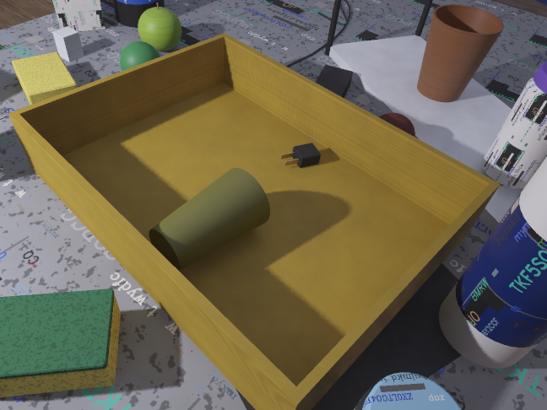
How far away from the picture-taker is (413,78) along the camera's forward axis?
0.687 metres

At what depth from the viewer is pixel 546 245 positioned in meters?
0.285

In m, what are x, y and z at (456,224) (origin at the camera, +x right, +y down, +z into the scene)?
(0.160, 0.017, 0.392)

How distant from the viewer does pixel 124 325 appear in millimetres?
377

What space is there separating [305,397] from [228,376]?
8.7 cm

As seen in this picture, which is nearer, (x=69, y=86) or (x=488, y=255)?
(x=488, y=255)

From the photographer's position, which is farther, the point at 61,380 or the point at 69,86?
the point at 69,86

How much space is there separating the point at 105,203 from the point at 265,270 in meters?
0.160

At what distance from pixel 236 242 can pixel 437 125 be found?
1.107ft

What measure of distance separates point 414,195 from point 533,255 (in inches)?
8.50

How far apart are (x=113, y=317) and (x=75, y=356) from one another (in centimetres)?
4.2

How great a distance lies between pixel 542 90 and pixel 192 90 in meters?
0.417

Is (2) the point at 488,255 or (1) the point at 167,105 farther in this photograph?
(1) the point at 167,105

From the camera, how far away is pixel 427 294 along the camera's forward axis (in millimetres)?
429

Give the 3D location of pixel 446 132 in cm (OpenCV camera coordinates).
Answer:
(22.9, -9.6, 59.3)

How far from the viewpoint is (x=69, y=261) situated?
41.6 centimetres

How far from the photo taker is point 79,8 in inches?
27.78

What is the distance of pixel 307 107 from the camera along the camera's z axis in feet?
1.822

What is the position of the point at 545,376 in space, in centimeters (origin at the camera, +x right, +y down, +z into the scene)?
(23.3, 14.7, 38.4)

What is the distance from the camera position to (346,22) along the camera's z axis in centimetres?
83.6

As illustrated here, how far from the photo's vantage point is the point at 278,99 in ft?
1.924
